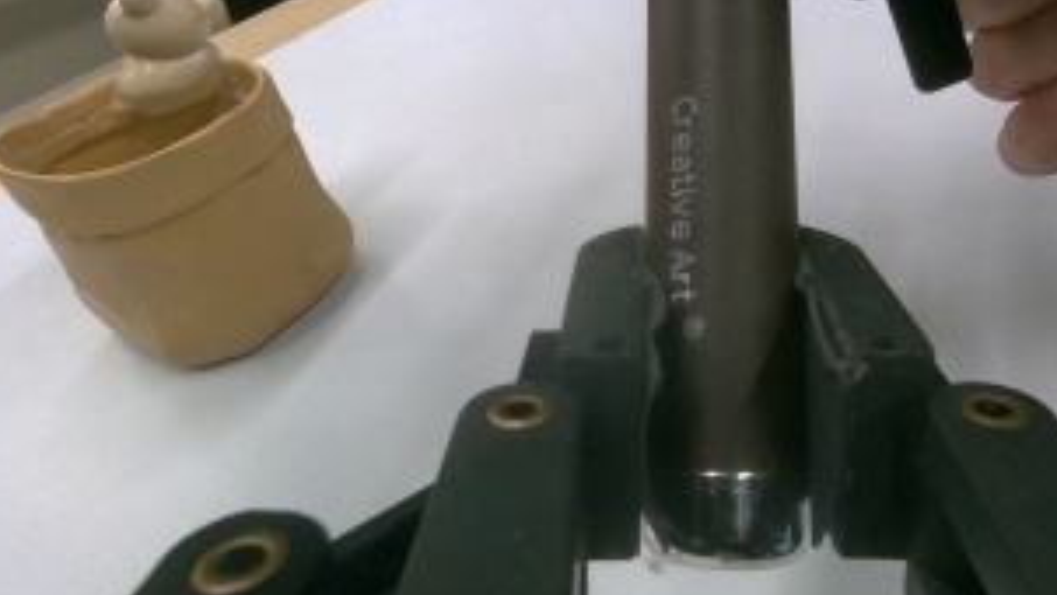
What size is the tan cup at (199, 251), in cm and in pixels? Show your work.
Physical size ≈ 10.0 cm
Opposite edges: (105, 77), (251, 348)
Size in pixels = √((251 - 105)² + (348 - 77)²) = 308 px
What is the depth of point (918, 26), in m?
0.16
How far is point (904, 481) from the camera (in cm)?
7.3
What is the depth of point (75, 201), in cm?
20.0
